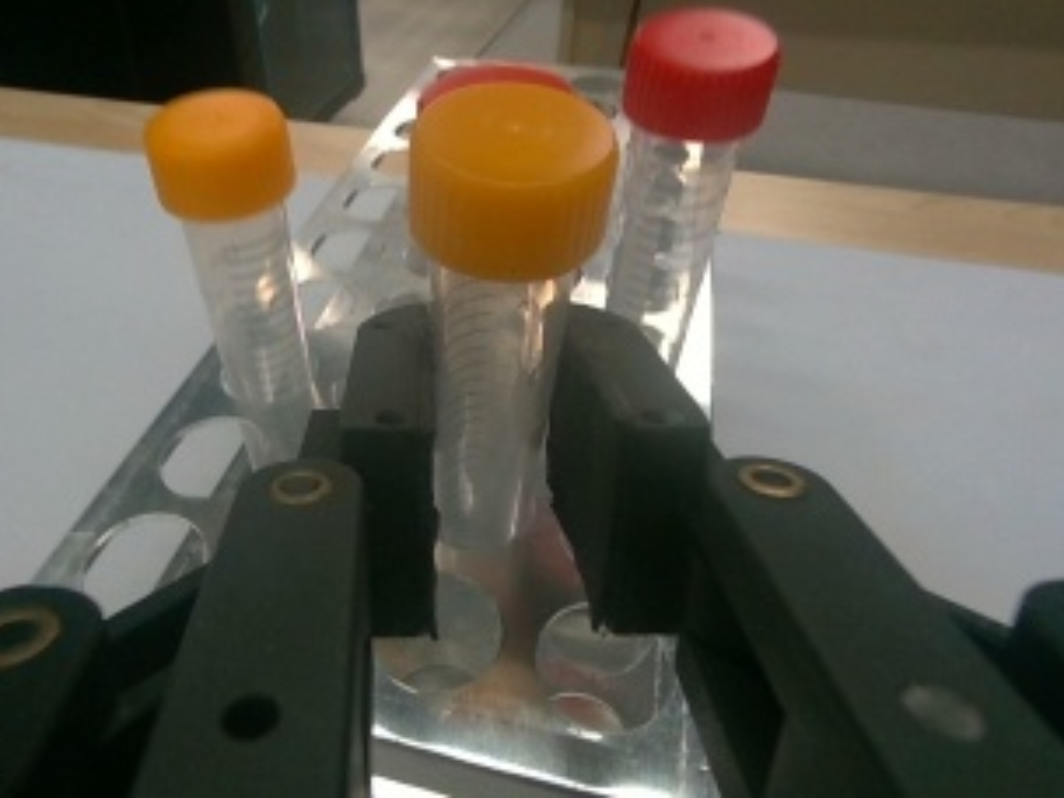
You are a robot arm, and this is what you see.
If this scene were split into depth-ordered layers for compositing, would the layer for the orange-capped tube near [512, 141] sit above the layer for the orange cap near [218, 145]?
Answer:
yes
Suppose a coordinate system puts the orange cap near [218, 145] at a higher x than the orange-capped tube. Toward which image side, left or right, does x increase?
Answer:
left
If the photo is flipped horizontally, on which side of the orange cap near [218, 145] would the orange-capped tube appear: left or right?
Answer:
left
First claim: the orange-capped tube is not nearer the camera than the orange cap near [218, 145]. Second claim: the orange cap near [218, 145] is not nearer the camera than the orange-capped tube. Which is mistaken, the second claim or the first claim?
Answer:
the first claim
